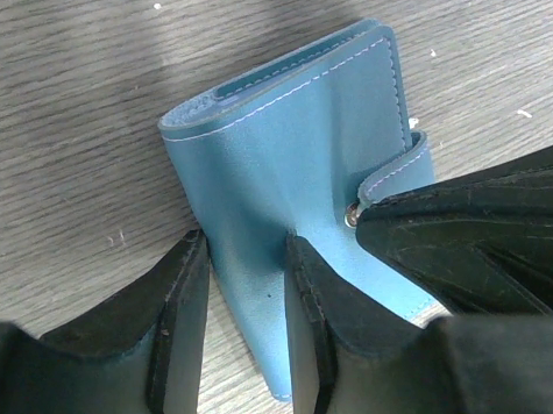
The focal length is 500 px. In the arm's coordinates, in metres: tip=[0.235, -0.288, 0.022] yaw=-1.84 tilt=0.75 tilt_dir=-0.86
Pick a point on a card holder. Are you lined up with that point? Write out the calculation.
Card holder: pixel (295, 147)
Going straight down, the gripper lands at: (241, 245)
Gap right in the image ~ 0.011 m
Gap up in the image ~ 0.030 m
Image right, in the arm's axes = (cos(yaw), sin(yaw)) = (cos(-1.84), sin(-1.84)) = (-0.266, -0.964)
Image up, in the arm's axes = (-sin(yaw), cos(yaw)) = (0.964, -0.266)
Move = gap right * image right + gap up * image up = 0.011 * (-0.266, -0.964) + 0.030 * (0.964, -0.266) = (0.026, -0.019) m
New position = tip + move = (0.235, -0.288) + (0.026, -0.019) = (0.261, -0.307) m
Length of the move = sqrt(0.026**2 + (-0.019)**2) = 0.032 m
Lined up (within 0.02 m)? 0.032 >= 0.02, so no
